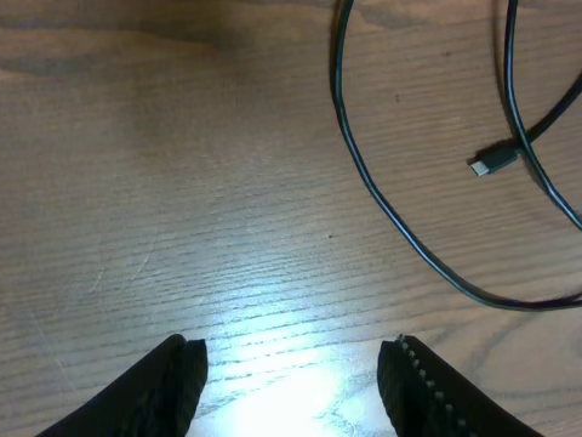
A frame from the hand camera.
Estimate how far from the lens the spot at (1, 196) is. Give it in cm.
18.5 cm.

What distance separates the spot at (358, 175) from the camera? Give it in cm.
22.0 cm.

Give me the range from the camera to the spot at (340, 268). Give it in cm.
22.7 cm.

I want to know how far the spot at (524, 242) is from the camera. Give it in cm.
25.0 cm.

